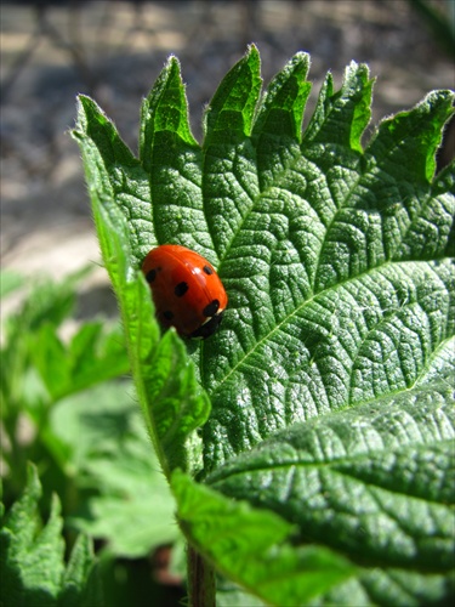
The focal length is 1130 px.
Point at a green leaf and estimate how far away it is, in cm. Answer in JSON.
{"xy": [132, 294], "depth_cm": 6.1}
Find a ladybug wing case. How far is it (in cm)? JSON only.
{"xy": [185, 290], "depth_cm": 7.7}
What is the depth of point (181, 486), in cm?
5.9
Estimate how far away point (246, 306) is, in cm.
7.4
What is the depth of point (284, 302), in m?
0.07
